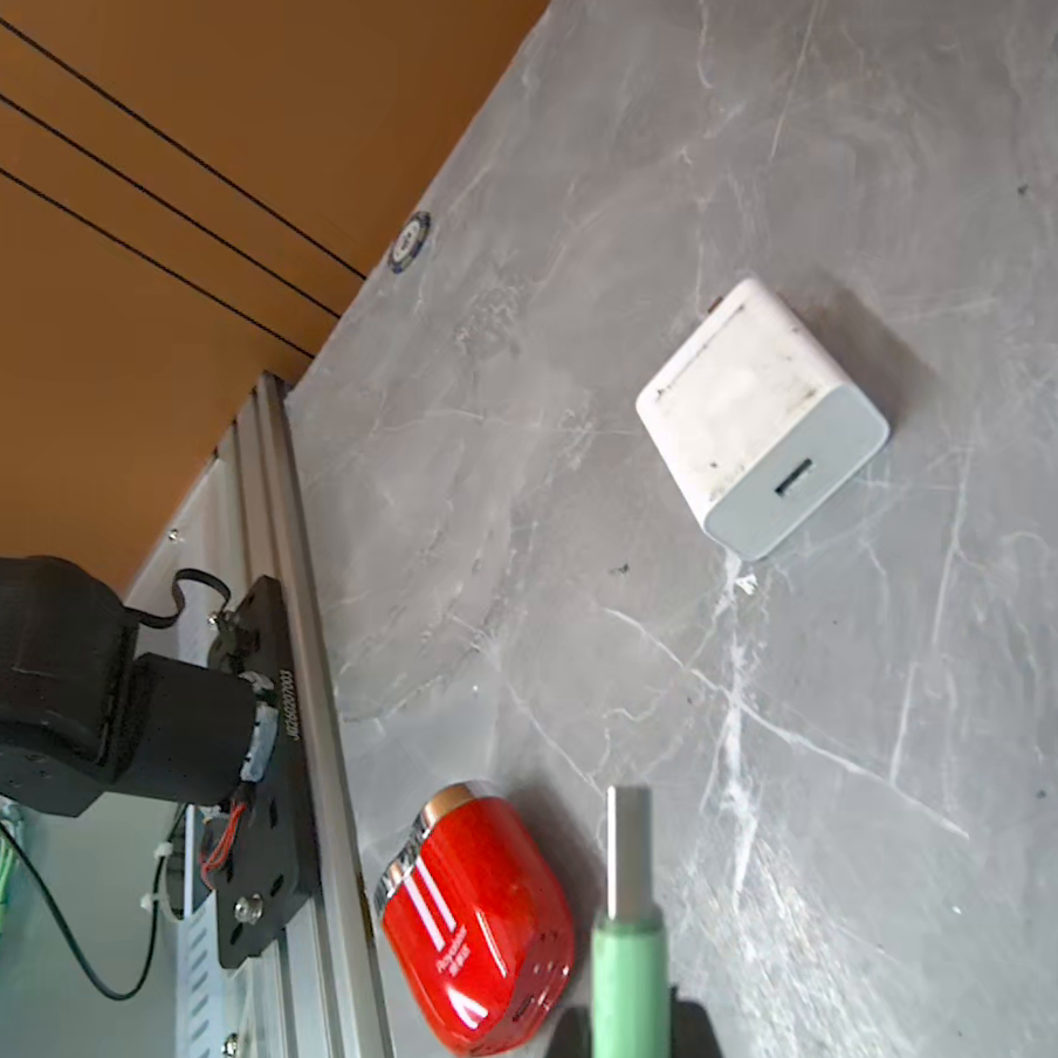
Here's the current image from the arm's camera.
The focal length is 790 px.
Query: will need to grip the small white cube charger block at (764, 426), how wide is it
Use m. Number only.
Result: 0.05
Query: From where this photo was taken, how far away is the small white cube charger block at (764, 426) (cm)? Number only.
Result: 21
